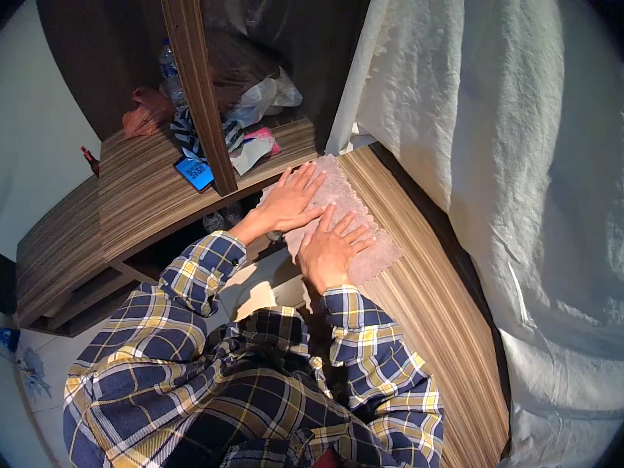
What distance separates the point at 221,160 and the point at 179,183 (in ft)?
0.738

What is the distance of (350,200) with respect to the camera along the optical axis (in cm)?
46.5

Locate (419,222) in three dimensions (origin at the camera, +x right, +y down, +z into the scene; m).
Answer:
(0.222, -0.025, 0.459)

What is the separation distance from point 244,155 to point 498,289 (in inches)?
26.68

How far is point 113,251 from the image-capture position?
515 millimetres

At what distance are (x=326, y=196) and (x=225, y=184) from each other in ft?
0.865

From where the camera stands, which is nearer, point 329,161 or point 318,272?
point 318,272

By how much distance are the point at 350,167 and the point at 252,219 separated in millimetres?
246

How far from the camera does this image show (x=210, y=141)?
0.419m

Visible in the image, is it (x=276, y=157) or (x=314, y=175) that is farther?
(x=276, y=157)

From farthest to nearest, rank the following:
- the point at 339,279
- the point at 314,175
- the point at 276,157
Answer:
1. the point at 276,157
2. the point at 314,175
3. the point at 339,279

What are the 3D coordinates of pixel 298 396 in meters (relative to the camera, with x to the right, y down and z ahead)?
(-0.011, 0.152, 0.186)

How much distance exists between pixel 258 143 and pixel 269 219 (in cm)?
36.0

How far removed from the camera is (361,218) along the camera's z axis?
45.2 cm

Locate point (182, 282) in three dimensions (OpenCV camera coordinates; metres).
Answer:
(-0.181, 0.067, 0.295)

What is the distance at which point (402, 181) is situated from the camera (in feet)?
1.661

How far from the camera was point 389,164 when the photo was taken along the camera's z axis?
515mm

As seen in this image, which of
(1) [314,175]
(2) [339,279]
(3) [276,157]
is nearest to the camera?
(2) [339,279]

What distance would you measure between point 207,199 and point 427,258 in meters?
0.558

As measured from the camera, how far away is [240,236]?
1.195 ft

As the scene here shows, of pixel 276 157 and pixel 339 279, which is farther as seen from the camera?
pixel 276 157

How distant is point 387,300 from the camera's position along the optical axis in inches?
15.65

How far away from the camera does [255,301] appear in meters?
1.093
